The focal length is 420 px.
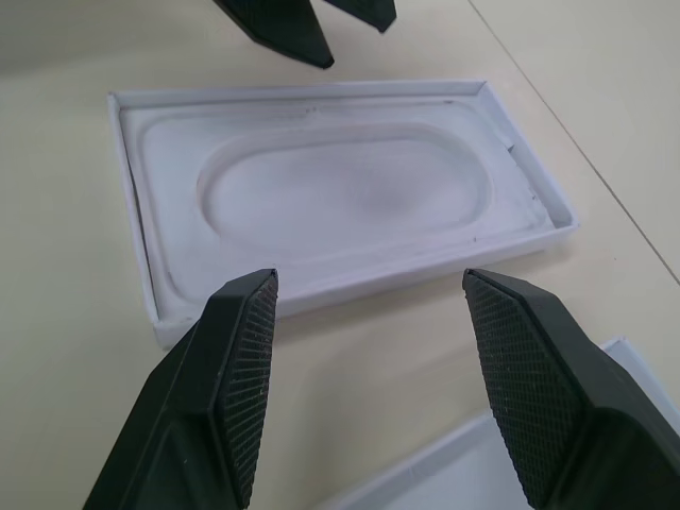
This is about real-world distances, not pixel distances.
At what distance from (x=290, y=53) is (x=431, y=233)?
0.302 ft

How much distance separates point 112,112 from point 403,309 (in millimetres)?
142

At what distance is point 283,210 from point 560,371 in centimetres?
12.7

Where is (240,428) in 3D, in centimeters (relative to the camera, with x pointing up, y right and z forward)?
(-2.7, -1.5, 6.6)

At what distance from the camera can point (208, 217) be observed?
16.0 centimetres

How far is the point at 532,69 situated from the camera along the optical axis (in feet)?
0.949

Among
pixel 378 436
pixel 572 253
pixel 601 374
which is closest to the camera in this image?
pixel 601 374

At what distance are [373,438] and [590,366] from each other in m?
0.090

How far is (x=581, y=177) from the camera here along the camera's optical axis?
9.52 inches

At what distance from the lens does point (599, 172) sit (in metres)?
0.249

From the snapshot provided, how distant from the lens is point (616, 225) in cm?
22.8

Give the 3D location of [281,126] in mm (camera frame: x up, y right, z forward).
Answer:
(59, -25, 192)

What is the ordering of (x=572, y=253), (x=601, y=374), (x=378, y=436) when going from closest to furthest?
(x=601, y=374) → (x=378, y=436) → (x=572, y=253)

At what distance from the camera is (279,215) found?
17.0 centimetres

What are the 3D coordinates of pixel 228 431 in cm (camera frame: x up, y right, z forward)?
(-2.6, -1.5, 6.0)

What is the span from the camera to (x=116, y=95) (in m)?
0.171

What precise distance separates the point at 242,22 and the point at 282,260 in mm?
83

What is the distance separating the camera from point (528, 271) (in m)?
0.195

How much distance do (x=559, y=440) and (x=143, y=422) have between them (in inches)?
2.36

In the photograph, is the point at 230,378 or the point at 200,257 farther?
the point at 200,257

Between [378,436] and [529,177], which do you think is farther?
[529,177]

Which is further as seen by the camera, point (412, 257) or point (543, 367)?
point (412, 257)

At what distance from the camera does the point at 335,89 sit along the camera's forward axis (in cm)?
20.9
